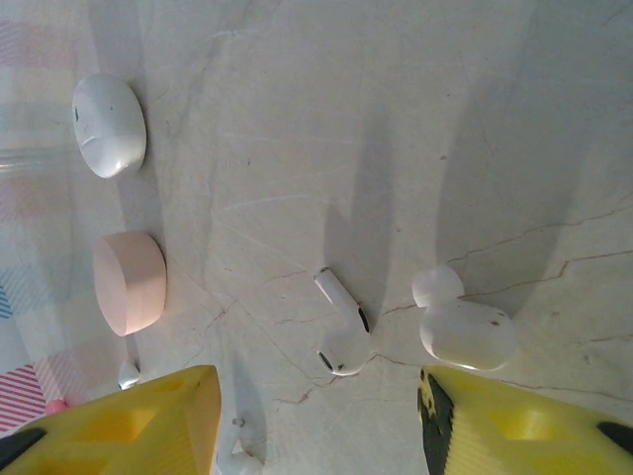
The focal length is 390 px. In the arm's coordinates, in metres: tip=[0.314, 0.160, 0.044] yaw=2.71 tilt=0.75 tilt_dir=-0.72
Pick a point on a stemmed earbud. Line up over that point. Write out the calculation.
Stemmed earbud: pixel (340, 332)
Going straight down, the gripper lands at: (391, 333)
Error right in the picture ~ -0.013 m
Error up in the picture ~ -0.002 m
Picture right, in the arm's axes = (cos(yaw), sin(yaw)) = (cos(2.71), sin(2.71)) = (-0.908, 0.418)
Picture up, in the arm's axes = (-sin(yaw), cos(yaw)) = (-0.418, -0.908)
Move = error right * picture right + error up * picture up = -0.013 * (-0.908, 0.418) + (-0.002) * (-0.418, -0.908) = (0.013, -0.004) m
New position = tip + move = (0.314, 0.160) + (0.013, -0.004) = (0.327, 0.156) m
Distance to move = sqrt(0.013**2 + (-0.004)**2) = 0.014 m
Already lined up (within 0.02 m)? 0.014 < 0.02, so yes
